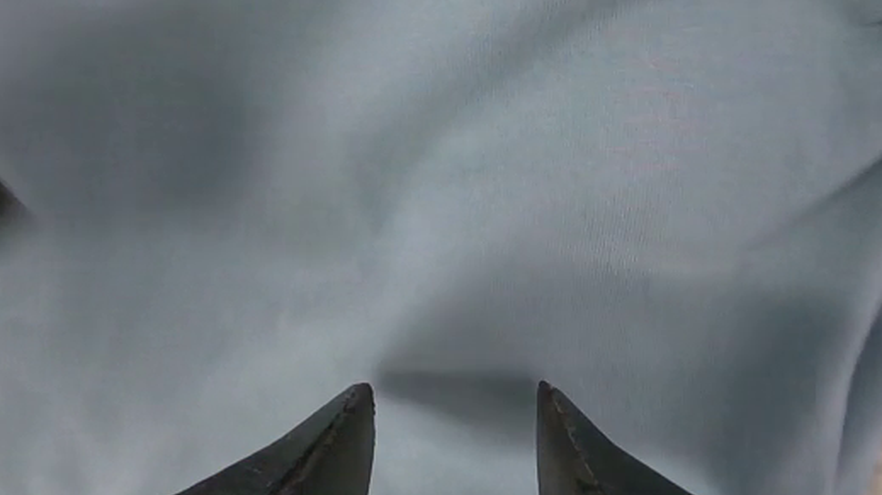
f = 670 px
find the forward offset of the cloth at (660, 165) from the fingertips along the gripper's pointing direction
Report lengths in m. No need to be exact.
0.04 m
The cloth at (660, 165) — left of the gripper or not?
no
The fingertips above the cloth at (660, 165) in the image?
no
